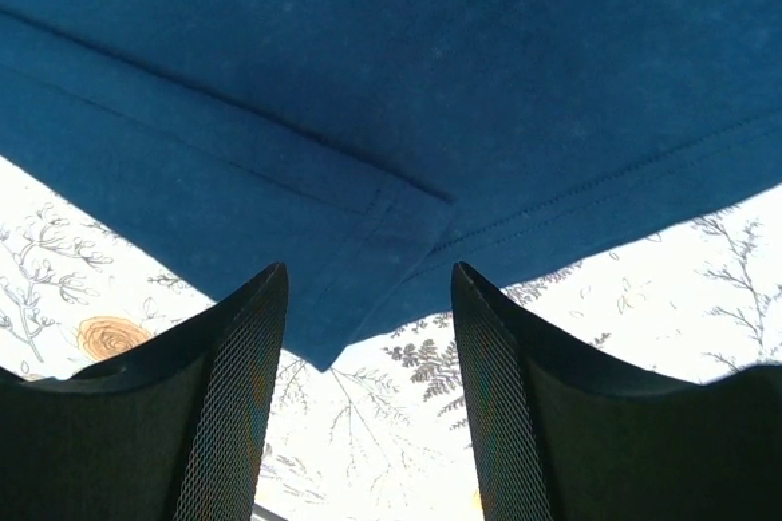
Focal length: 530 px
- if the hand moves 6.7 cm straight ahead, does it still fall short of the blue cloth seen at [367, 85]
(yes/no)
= no
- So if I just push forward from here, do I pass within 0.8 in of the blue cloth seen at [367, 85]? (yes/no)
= no
